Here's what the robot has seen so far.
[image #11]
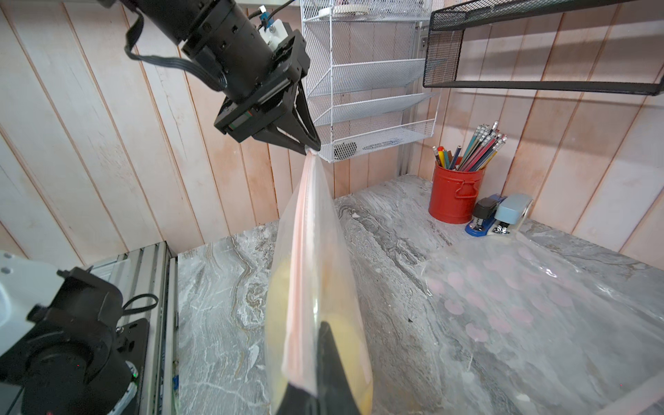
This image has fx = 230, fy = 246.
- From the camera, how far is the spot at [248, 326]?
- 34.5 centimetres
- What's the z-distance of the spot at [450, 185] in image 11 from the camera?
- 49.4 centimetres
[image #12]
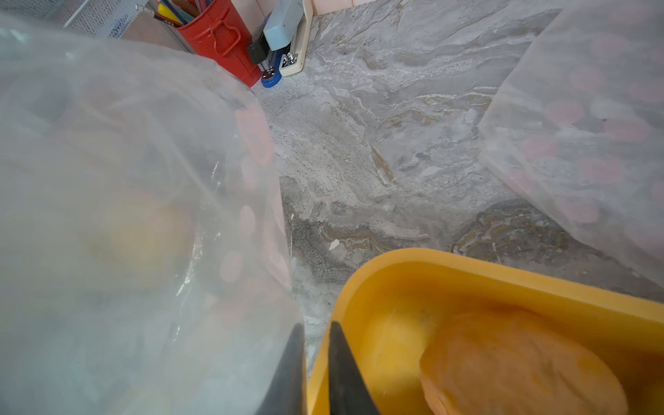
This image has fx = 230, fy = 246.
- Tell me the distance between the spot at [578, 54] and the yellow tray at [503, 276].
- 24.5 centimetres
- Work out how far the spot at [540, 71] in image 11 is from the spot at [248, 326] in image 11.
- 70.2 centimetres
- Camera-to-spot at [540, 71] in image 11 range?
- 46.6 centimetres
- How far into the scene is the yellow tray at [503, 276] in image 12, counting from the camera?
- 11.8 centimetres
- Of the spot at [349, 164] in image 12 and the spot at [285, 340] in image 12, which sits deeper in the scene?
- the spot at [349, 164] in image 12
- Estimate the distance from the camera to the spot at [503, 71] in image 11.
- 51.8 centimetres
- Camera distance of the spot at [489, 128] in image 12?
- 22.3 centimetres
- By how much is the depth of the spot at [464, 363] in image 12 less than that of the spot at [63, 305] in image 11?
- 6.2 centimetres
